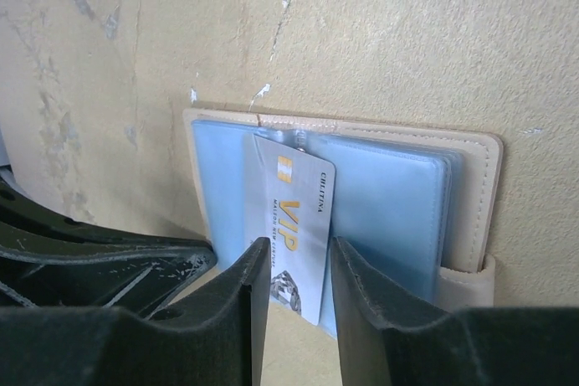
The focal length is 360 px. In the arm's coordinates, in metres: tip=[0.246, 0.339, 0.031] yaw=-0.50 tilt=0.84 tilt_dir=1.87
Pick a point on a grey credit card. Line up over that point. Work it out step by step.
Grey credit card: at (289, 177)
Going straight down, the gripper lands at: (316, 235)
Offset right in the picture ≈ -0.015 m
Offset up in the picture ≈ 0.024 m
Picture right, in the arm's axes = (cos(yaw), sin(yaw)) = (cos(-0.50), sin(-0.50)) = (0.878, -0.479)
Picture up, in the arm's axes = (-sin(yaw), cos(yaw)) = (0.479, 0.878)
Move = offset right × picture right + offset up × picture up = -0.015 × (0.878, -0.479) + 0.024 × (0.479, 0.878) = (-0.002, 0.028) m
New position = tip + move = (0.246, 0.339) + (-0.002, 0.028) = (0.244, 0.367) m
Length of the move = √((-0.002)² + 0.028²) = 0.028 m
Lined up to begin with (within 0.02 m)? 0.028 ≥ 0.02, so no
